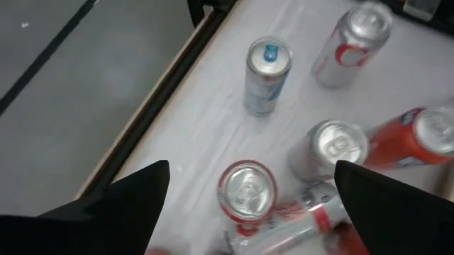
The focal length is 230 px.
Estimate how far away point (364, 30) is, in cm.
27.8
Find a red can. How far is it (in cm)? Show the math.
Position in the image: (412, 141)
Edge pixels: (406, 112), (411, 166)
Size in the image = sqrt((411 - 406)**2 + (166 - 112)**2) = 54 px
Physical size ~ 6.3 cm
Distance from the camera = focal length * physical size / size in the image = 230 * 6.3 / 54 = 26.8 cm
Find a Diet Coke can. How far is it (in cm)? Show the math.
Position in the image: (360, 35)
Edge pixels: (334, 28), (369, 59)
Size in the image = sqrt((369 - 334)**2 + (59 - 28)**2) = 47 px
Physical size ~ 6.1 cm
Distance from the camera = focal length * physical size / size in the image = 230 * 6.1 / 47 = 29.9 cm
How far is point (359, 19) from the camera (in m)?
0.281
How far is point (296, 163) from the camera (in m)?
0.316
